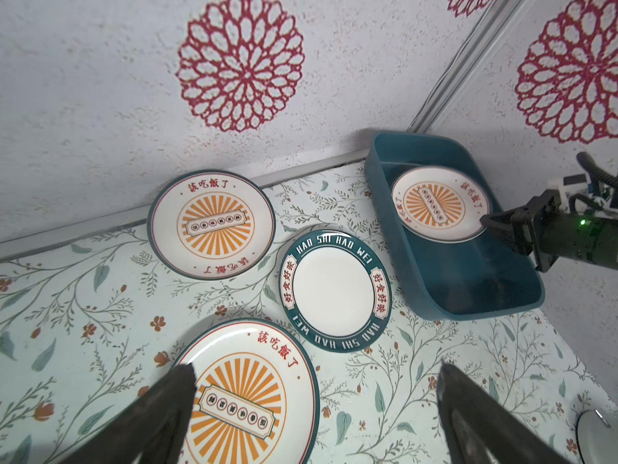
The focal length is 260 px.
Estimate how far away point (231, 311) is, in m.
0.353
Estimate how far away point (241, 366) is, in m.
0.321
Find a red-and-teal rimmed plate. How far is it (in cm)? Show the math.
Pixel: (211, 215)
Edge pixels: (211, 170), (211, 279)
Size in the image = 279 - 170 = 109 px
Physical size ≈ 17.2 cm
Distance = focal length · physical size / size in the image = 260 · 17.2 / 109 = 41.0 cm
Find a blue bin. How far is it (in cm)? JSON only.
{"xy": [464, 281], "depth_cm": 48.3}
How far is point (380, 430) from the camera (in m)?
0.333
